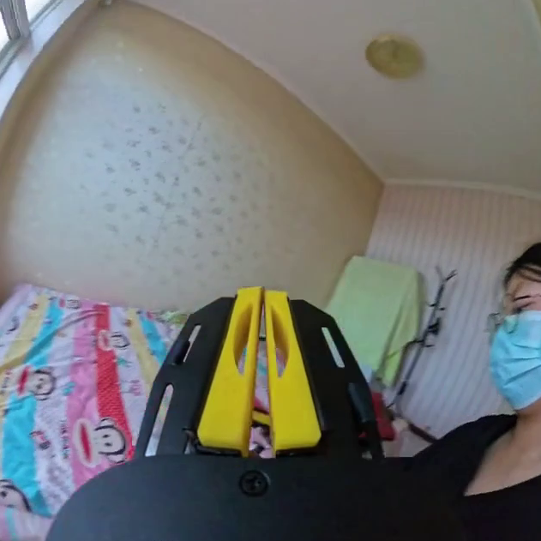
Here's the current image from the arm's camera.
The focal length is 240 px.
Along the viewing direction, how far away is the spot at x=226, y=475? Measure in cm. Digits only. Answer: 4.2
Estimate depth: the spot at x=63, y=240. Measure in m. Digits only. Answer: 1.263
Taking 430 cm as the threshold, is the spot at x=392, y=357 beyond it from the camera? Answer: No
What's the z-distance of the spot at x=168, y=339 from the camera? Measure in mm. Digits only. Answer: 1407
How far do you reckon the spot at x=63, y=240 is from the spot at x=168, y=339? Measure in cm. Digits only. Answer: 99.2
